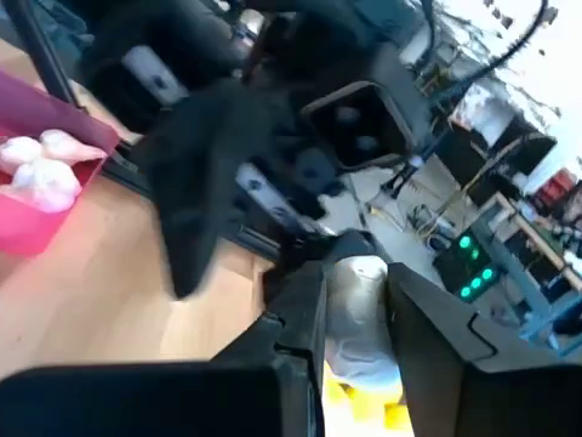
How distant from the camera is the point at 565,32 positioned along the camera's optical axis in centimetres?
365.2

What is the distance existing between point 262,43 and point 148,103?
0.270 feet

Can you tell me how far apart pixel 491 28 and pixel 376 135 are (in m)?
4.57

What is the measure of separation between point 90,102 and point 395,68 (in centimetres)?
57.8

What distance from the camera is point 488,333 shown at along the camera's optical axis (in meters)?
0.07

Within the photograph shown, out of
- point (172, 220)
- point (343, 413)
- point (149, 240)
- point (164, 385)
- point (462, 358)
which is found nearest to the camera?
point (164, 385)

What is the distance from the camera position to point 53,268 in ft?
1.26

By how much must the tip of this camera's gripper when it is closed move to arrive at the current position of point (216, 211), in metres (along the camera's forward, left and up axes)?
(0.034, 0.043, 0.020)

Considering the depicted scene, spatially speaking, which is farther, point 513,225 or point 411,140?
point 513,225

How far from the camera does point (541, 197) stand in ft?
11.65

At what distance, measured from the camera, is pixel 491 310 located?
3.54 meters

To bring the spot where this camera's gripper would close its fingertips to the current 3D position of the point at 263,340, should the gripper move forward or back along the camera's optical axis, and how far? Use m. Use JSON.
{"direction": "back", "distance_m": 0.042}

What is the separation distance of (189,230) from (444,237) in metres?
4.13

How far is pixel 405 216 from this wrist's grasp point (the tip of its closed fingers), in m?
4.21

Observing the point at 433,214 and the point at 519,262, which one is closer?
the point at 519,262

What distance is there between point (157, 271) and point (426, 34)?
36.7 centimetres

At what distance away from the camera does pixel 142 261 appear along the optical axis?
45.7 centimetres

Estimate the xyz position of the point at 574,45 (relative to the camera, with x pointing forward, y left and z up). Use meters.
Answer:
(3.611, -2.731, 1.668)

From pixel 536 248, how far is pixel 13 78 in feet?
11.89

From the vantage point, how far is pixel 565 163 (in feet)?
11.89

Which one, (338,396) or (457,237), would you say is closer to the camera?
(338,396)

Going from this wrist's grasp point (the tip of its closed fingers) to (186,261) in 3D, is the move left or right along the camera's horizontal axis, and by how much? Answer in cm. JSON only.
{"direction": "left", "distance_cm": 5.3}

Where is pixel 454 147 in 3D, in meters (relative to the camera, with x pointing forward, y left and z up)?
(4.320, -1.831, 0.796)

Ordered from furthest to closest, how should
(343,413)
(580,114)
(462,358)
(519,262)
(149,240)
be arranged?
(580,114) > (519,262) > (149,240) > (343,413) > (462,358)

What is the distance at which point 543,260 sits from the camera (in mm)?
3060

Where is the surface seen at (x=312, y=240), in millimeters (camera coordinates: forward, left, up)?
(209, -11, -12)

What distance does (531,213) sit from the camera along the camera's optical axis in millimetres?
3433
